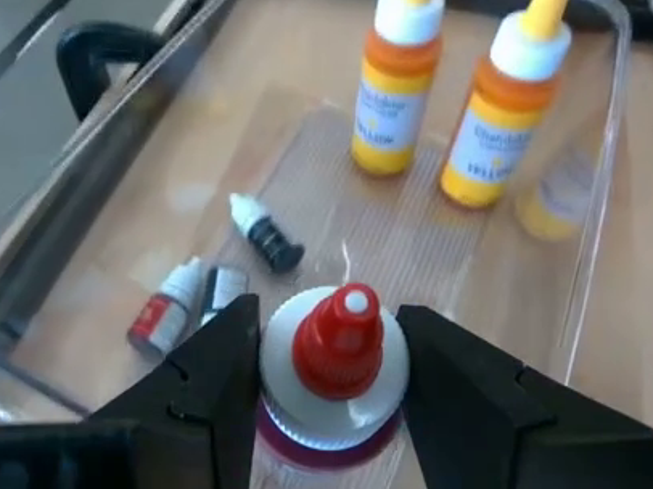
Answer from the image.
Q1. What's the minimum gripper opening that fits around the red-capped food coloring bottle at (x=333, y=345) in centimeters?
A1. 2.5

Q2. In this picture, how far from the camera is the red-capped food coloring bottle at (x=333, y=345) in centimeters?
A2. 7.9

